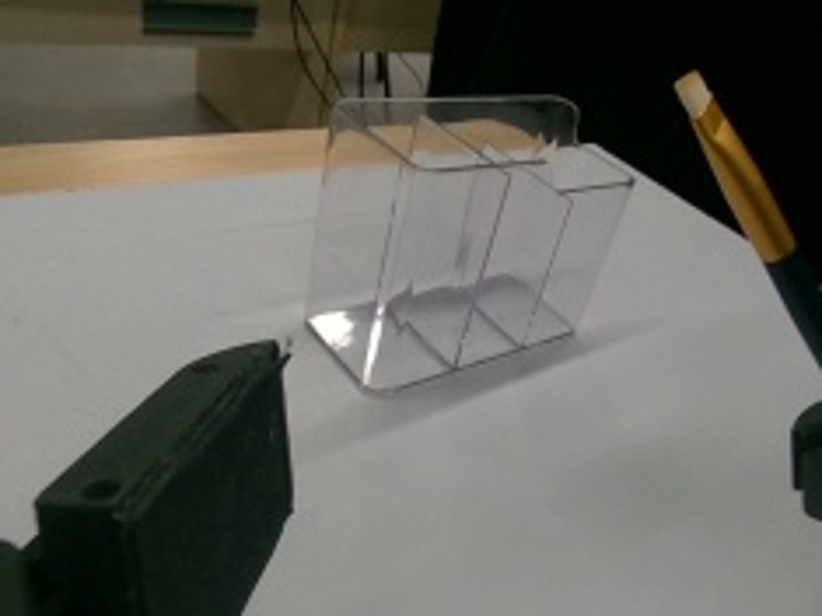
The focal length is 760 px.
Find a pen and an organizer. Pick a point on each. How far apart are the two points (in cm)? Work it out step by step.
Pen: pixel (732, 169), depth: about 13.7 cm
Organizer: pixel (470, 204), depth: about 27.3 cm
Difference in the image plane: about 5.5 cm
Depth difference = 27.3 - 13.7 = 13.6 cm
Distance = sqrt(difference in the image plane^2 + depth difference^2) = sqrt(5.5^2 + 13.6^2) = 14.7 cm
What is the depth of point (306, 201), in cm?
42.3
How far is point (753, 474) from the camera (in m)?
0.327
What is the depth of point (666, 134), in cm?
122.8
